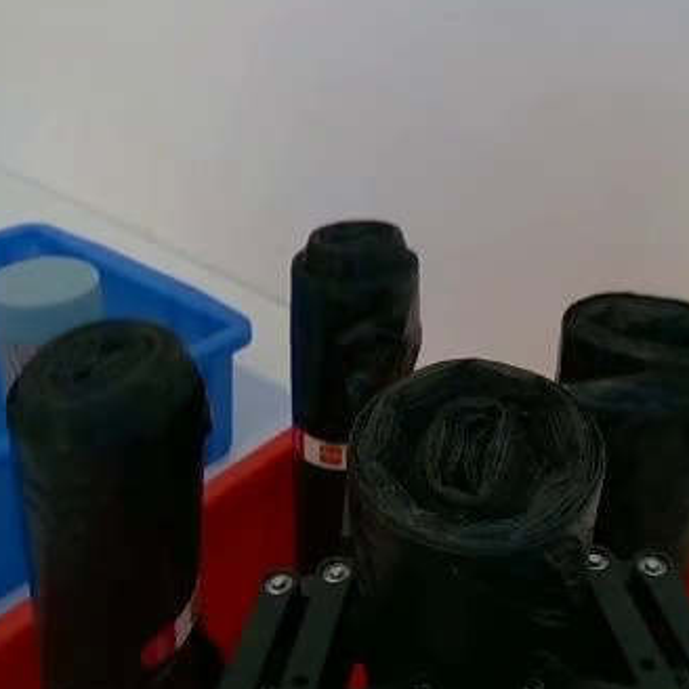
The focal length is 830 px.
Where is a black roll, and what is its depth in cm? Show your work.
Position in the image: (110, 412)
Endpoints: (30, 538), (198, 532)
Size in the image = sqrt((198 - 30)^2 + (538 - 532)^2) = 168 px
Physical size: about 3.6 cm
Depth = focal length * physical size / size in the image = 830 * 3.6 / 168 = 17.8 cm
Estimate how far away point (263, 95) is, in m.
0.497
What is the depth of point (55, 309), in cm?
36.0
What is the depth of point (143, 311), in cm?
41.4
